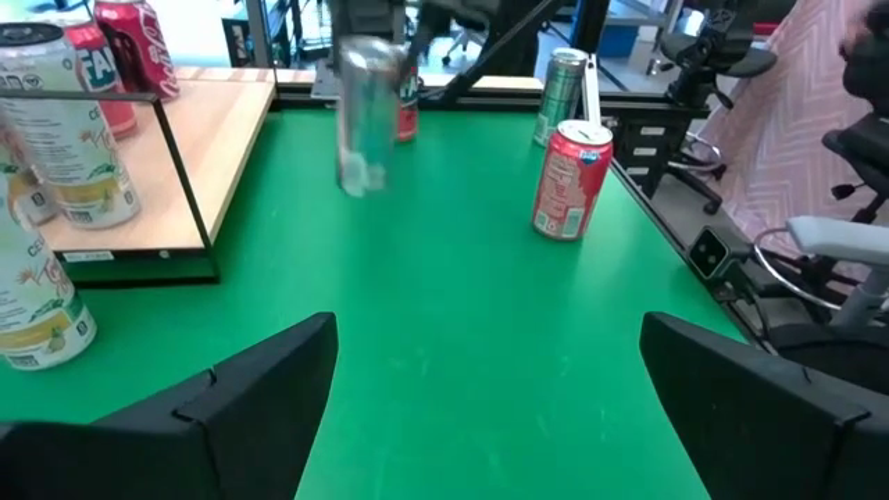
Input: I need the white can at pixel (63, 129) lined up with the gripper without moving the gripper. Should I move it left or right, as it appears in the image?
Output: Right.
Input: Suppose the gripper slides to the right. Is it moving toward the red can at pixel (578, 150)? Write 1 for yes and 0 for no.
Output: 1
